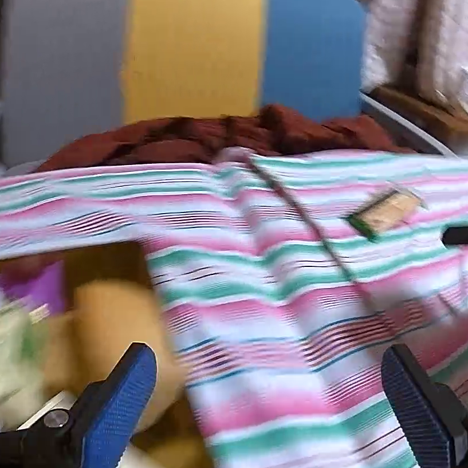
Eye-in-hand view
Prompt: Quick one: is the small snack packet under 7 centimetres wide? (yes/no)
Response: yes

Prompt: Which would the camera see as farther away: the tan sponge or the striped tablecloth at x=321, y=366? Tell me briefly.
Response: It's the striped tablecloth.

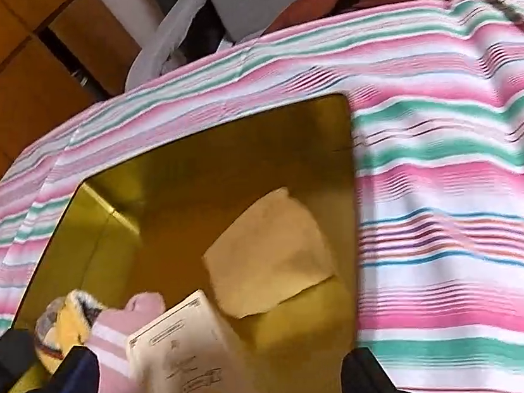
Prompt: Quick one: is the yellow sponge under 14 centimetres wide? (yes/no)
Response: yes

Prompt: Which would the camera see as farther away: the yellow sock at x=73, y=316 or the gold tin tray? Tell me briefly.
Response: It's the gold tin tray.

